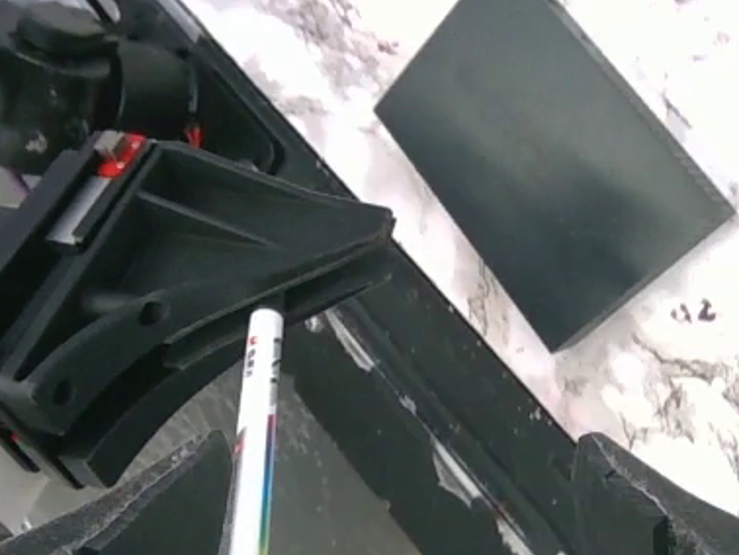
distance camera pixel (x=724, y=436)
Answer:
Close to 32.7 cm.
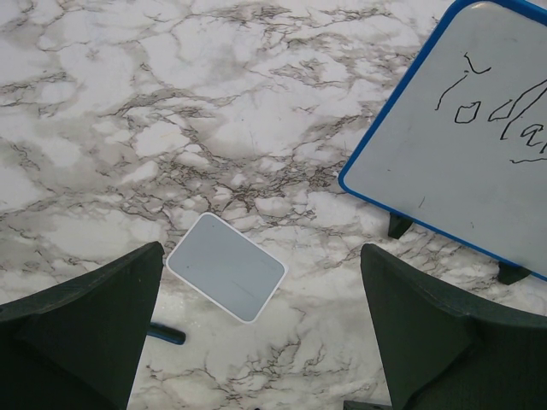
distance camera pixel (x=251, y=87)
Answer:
Close to 40.2 cm.
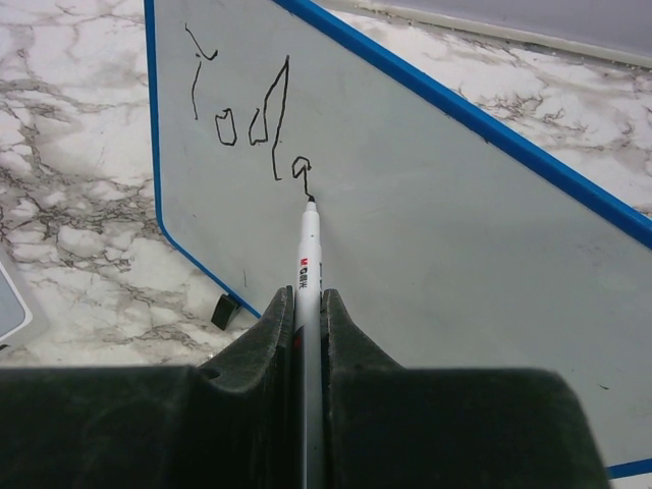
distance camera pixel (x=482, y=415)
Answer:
Close to 3.2 cm.
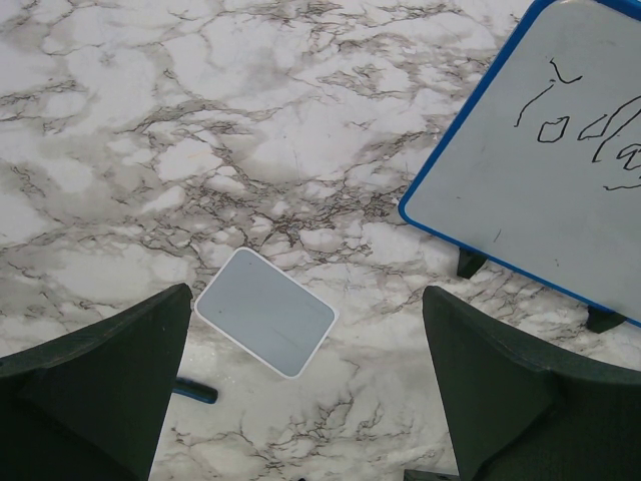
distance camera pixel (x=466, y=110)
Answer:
Close to 25.5 cm.
